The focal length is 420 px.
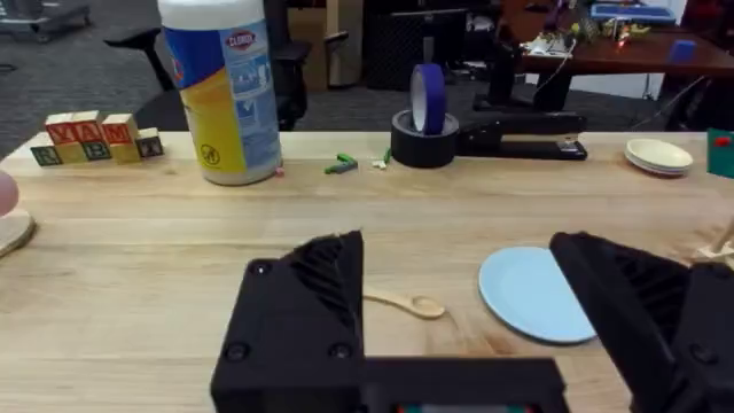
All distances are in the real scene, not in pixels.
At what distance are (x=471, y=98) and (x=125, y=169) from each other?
278.7 centimetres

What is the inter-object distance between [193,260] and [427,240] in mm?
245

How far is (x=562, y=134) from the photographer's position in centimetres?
58.3

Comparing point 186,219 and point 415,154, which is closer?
point 186,219

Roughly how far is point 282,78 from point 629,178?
4.581 ft

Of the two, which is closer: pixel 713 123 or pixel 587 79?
pixel 713 123

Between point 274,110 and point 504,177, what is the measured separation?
0.313 metres

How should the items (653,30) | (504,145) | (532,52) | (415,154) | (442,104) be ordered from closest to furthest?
(442,104)
(415,154)
(504,145)
(532,52)
(653,30)

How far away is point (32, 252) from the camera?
1.421 ft

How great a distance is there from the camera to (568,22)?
4.980ft

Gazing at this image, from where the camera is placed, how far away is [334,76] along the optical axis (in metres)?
3.253

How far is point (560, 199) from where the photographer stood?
517 millimetres

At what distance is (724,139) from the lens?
0.627m

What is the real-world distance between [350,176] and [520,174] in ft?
0.754

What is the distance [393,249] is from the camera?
1.447ft

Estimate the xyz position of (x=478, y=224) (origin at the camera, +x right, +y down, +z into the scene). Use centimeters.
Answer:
(13.1, 1.6, 47.6)

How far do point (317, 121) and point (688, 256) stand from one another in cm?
256.9

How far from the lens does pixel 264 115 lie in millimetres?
503

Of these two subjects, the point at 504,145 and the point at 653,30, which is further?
the point at 653,30

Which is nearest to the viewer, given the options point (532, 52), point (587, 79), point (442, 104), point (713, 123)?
point (442, 104)

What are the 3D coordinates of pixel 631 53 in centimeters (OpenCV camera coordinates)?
(90.2, -53.0, 140.5)

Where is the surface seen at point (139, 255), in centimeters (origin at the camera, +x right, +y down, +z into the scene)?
(-23.2, 4.6, 43.3)

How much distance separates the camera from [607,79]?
300.8cm
